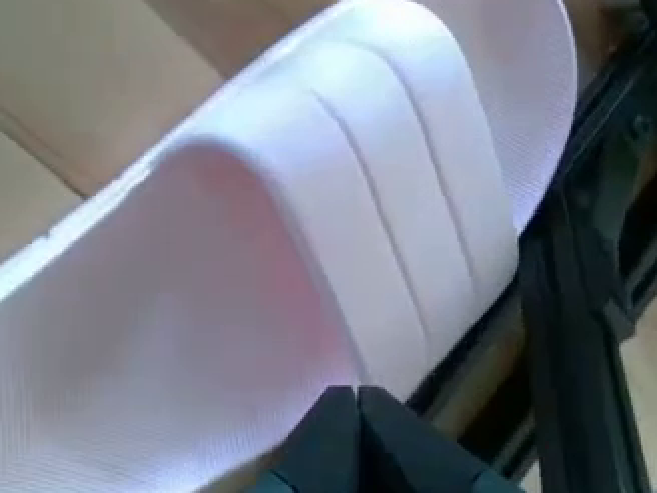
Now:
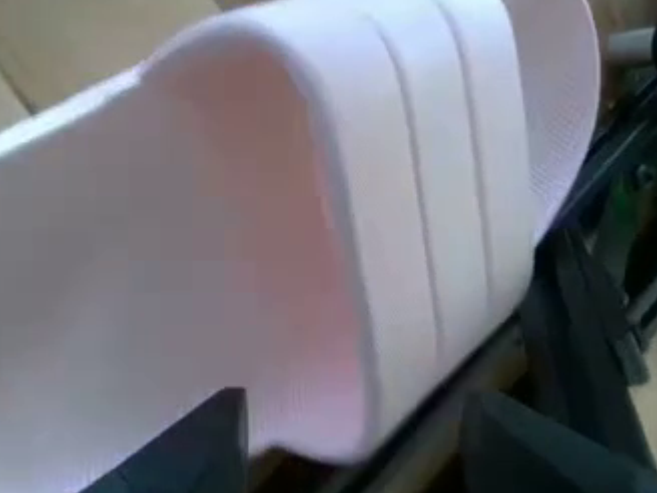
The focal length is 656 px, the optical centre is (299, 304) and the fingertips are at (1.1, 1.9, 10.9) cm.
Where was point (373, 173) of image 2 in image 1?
[336, 224]
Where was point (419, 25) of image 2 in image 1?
[363, 85]
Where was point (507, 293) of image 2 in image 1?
[493, 277]
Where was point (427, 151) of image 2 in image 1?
[386, 188]
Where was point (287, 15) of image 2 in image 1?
[242, 114]
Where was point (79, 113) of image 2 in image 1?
[109, 204]
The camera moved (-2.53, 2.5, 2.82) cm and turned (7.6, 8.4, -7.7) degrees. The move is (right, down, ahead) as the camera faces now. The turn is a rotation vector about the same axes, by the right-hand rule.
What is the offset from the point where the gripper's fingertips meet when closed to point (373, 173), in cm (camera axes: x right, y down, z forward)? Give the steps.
Same point in image 1: (336, 224)
Lens distortion: small
Corrected for the turn = (336, 224) rotated by (-7.6, -8.4, 7.7) degrees = (244, 310)
Disparity in y = 310 - 173 = 137 px
Pixels from centre = 310 - 304 = 6 px
Depth = (focal length * move down - pixels from centre * move ahead) / disparity = (656 * 2.5 - 6 * 2.82) / 137 = (1640 - 16.92) / 137 = 1623.08 / 137 = 11.8 cm
Right of the camera = (x - centre x) * depth / focal length = (373 - 299) * 11.8 / 656 = 1.3 cm
Down from the camera = (y - centre y) * depth / focal length = (173 - 304) * 11.8 / 656 = -2.4 cm
From the fingertips = (right, down, depth) - fingertips = (1.3, -2.4, 11.8) - (1.1, 1.9, 10.9) = (0.2, -4.3, 0.9) cm
Would closing now pinch that exact spot? no
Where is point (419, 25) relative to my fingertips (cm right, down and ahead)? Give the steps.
Same point in image 1: (363, 85)
Lens distortion: small
Corrected for the turn = (363, 85) rotated by (-7.6, -8.4, 7.7) degrees = (288, 183)
Disparity in y = 183 - 25 = 158 px
Pixels from centre = 183 - 304 = -121 px
Depth = (focal length * move down - pixels from centre * move ahead) / disparity = (656 * 2.5 - (-121) * 2.82) / 158 = (1640 - (-341.22)) / 158 = 1981.22 / 158 = 12.5 cm
Right of the camera = (x - centre x) * depth / focal length = (419 - 299) * 12.5 / 656 = 2.3 cm
Down from the camera = (y - centre y) * depth / focal length = (25 - 304) * 12.5 / 656 = -5.3 cm
From the fingertips = (right, down, depth) - fingertips = (2.3, -5.3, 12.5) - (1.1, 1.9, 10.9) = (1.2, -7.2, 1.6) cm
Would closing now pinch that exact spot? no
